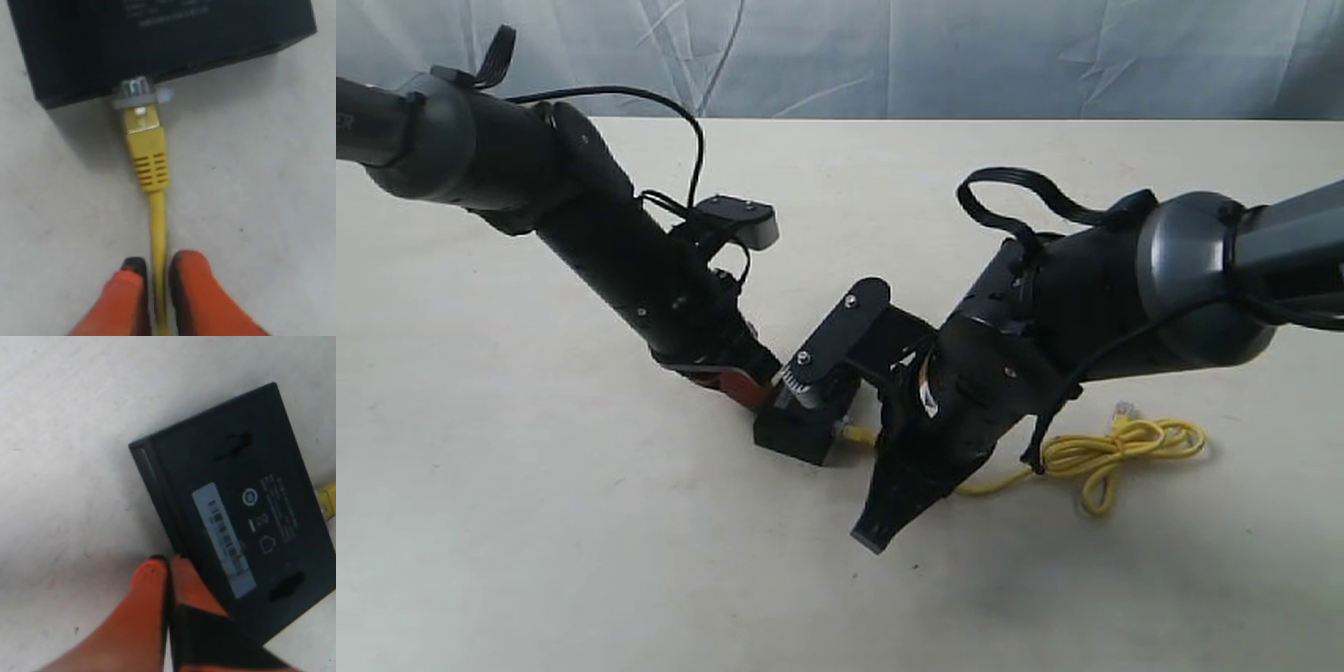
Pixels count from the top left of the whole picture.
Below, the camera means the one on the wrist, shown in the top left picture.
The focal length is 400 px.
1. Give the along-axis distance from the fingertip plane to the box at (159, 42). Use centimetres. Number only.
1.0
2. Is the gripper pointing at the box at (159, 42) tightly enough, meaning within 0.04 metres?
no
